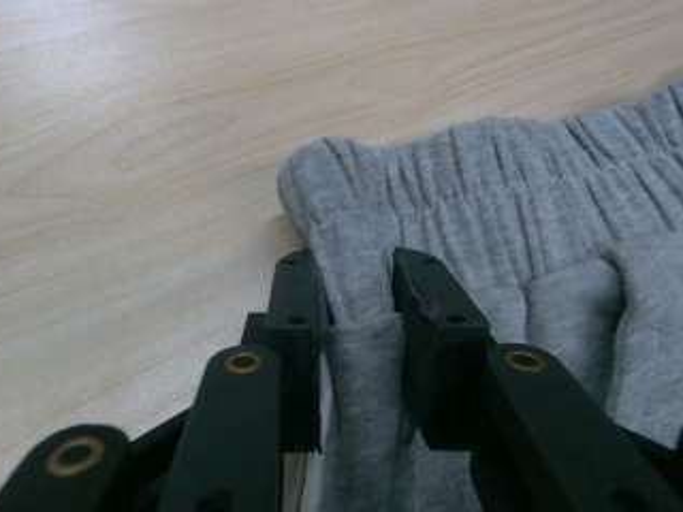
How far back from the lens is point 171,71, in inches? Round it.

5 in.

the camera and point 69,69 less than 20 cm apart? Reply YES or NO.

YES

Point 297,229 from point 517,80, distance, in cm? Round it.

Around 11 cm, point to point.

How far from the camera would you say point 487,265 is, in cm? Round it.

Roughly 11 cm from the viewpoint.

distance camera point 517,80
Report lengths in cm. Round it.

Estimated at 17 cm.

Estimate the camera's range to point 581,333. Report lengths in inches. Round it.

That's 4 in.

